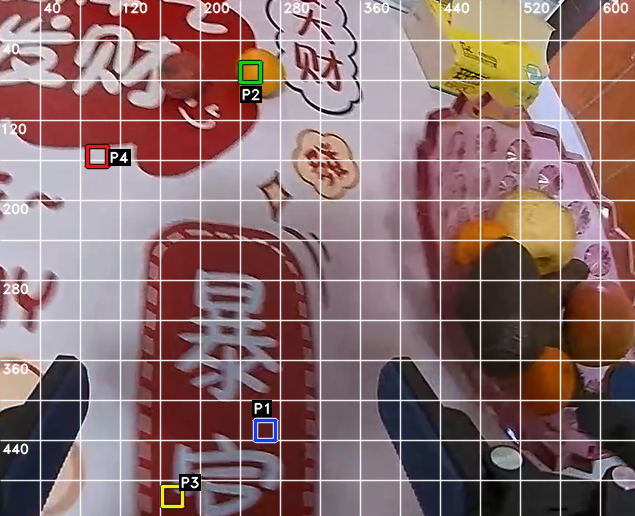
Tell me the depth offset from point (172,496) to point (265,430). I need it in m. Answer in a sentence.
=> That's about 0.034 metres.
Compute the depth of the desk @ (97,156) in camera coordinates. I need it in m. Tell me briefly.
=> 0.239 metres, roughly.
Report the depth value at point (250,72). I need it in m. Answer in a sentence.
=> That's 0.290 metres.
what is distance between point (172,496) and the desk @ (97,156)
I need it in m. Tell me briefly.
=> Around 0.193 metres, point to point.
